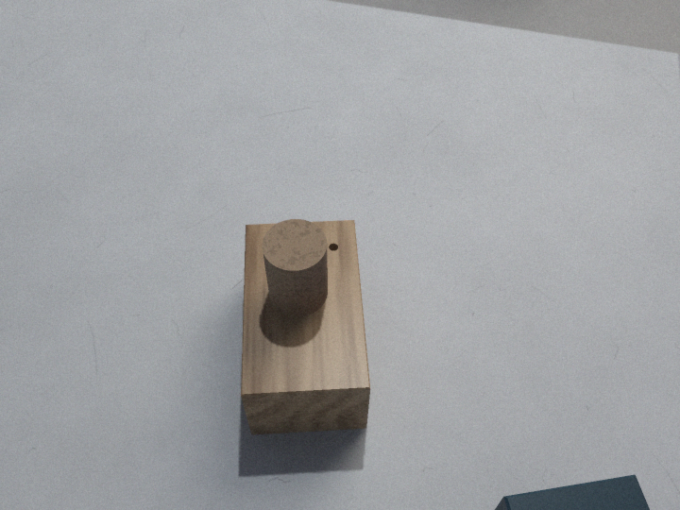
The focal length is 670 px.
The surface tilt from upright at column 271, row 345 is 90 deg.
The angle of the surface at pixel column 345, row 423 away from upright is 0 deg.
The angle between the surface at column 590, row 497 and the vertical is 90 deg.
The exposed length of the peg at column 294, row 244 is 0.033 meters.
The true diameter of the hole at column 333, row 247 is 0.004 meters.
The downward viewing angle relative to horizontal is 54 deg.
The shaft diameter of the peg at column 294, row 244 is 0.024 meters.
